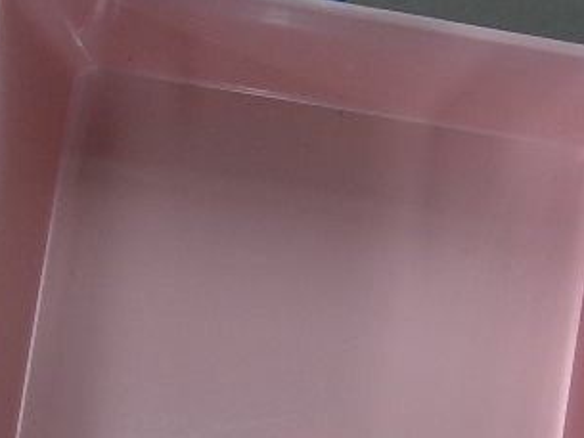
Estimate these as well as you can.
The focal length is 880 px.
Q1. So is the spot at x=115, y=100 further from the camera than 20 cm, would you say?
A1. yes

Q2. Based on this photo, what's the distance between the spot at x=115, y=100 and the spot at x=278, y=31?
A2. Estimated: 9.7 cm.

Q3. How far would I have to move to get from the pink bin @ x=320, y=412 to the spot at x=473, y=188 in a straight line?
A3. About 11.3 cm, straight-line.

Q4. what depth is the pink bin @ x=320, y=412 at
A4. I'd estimate 36.2 cm.

